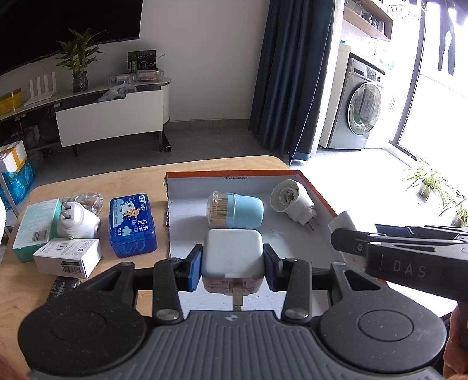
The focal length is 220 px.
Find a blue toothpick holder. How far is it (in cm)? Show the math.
Location: (236, 212)
Opposite edges: (206, 210), (263, 211)
Apparent size = √((263 - 206)² + (211 - 210)²) = 57 px
True size ≈ 7.5 cm
Depth = focal length × true size / apparent size = 220 × 7.5 / 57 = 28.9 cm
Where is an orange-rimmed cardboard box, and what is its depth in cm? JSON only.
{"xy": [234, 172], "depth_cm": 34.5}
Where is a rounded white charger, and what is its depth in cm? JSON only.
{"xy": [232, 255], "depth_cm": 12.9}
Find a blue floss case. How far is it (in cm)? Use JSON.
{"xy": [132, 226], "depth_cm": 24.6}
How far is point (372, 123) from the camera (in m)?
1.694
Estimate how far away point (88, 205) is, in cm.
27.7
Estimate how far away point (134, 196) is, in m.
0.293
